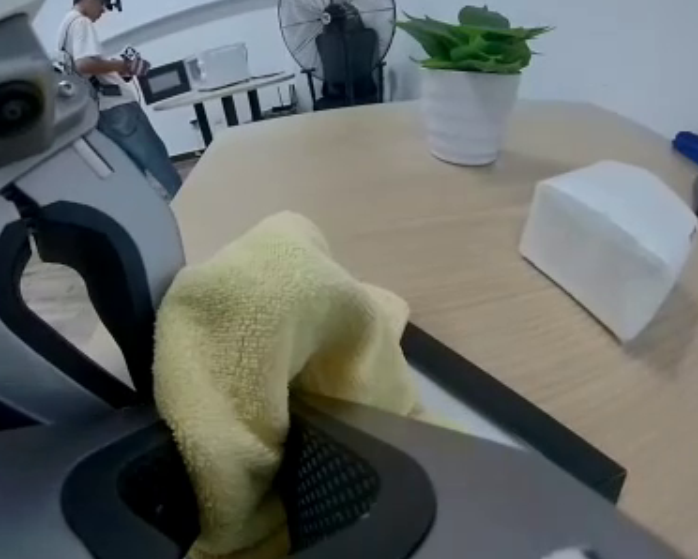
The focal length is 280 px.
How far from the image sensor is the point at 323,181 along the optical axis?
0.283 meters

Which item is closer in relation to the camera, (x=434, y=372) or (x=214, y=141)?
(x=434, y=372)

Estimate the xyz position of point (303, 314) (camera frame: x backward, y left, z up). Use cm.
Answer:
(-8.4, 1.3, -1.0)

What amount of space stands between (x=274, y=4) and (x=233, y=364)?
2.955 m

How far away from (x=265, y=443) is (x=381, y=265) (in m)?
0.133

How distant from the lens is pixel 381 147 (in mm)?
350

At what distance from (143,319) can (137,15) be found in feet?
10.420

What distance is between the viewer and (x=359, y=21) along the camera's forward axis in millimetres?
1436

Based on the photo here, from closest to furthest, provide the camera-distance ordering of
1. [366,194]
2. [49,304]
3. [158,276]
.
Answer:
1. [158,276]
2. [366,194]
3. [49,304]

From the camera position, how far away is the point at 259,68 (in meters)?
2.117

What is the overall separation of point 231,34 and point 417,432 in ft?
9.775

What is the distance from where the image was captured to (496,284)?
0.176m

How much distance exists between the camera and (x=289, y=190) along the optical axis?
10.76 inches

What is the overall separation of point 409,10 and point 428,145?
73.23 inches

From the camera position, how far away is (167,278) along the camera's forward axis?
8.5cm

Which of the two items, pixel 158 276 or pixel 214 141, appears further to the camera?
pixel 214 141

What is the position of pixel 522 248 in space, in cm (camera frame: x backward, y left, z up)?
(-19.1, -11.9, 1.9)

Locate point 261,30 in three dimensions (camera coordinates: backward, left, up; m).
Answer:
(-1.887, 0.618, 2.197)

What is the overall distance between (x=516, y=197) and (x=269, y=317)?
26.1cm

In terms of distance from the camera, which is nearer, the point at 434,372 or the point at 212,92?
the point at 434,372

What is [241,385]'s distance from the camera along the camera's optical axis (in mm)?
73

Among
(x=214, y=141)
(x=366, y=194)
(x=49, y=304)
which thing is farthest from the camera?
(x=49, y=304)

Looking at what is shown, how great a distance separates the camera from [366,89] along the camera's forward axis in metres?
1.906
